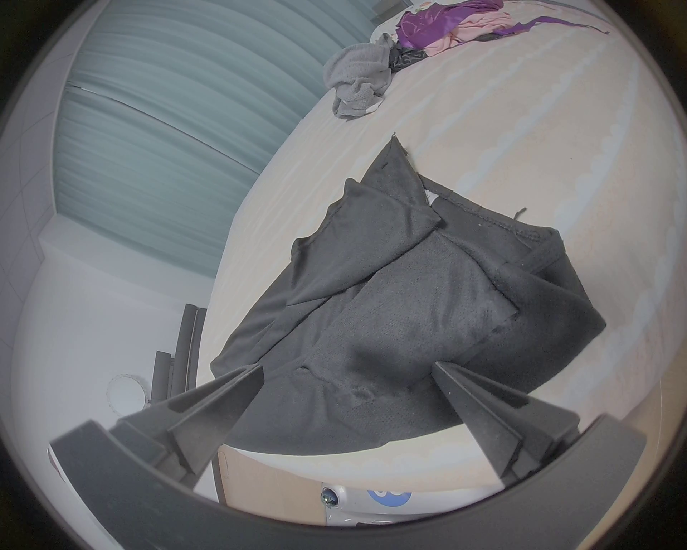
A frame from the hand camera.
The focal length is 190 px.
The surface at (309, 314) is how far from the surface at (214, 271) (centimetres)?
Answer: Approximately 258.5 cm.
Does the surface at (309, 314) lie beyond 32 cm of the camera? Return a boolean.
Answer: False
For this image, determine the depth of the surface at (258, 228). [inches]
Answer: Approximately 20.2 in.
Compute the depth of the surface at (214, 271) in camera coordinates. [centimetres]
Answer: Approximately 217.0 cm.
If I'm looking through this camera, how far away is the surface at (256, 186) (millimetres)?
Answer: Approximately 1018 mm.
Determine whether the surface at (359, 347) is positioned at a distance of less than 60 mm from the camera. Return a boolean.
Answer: False
